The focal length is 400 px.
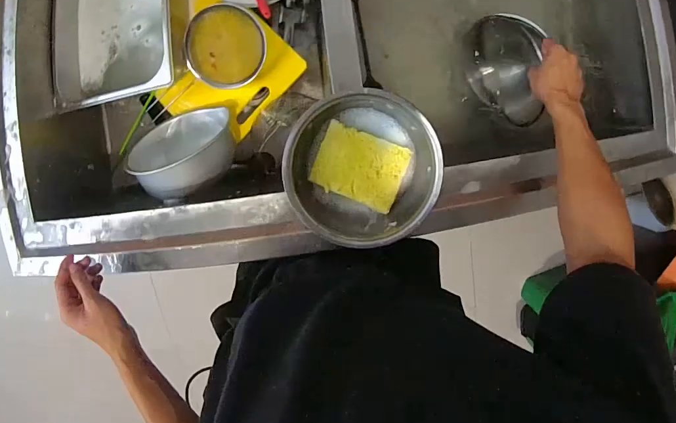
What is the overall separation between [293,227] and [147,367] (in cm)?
27.0

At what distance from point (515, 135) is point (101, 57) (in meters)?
0.77

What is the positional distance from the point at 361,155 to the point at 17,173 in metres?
0.54

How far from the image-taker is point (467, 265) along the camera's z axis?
4.776 ft

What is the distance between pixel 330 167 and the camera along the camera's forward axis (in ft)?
1.60

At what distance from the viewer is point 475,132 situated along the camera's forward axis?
640mm

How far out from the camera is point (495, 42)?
25.68 inches

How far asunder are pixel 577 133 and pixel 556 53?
0.484ft

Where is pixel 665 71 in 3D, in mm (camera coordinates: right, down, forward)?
(578, -223, 503)

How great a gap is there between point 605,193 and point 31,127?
81.5cm

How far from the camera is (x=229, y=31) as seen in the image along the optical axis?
0.65 metres

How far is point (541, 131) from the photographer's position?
0.62 meters

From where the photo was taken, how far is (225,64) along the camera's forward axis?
674mm

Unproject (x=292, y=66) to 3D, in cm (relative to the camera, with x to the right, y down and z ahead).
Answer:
(-8.4, -25.2, 67.3)

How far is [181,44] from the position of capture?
647 millimetres

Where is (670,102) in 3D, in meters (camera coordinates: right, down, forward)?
(0.587, -0.168, 0.511)

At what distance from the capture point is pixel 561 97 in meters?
0.44
